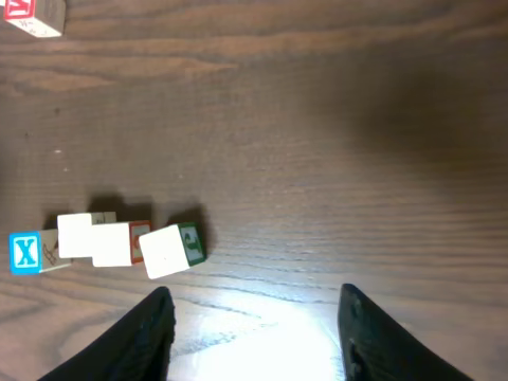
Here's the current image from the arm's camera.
The real-world width of the green-faced cube at (171, 248) is close to 0.040 metres.
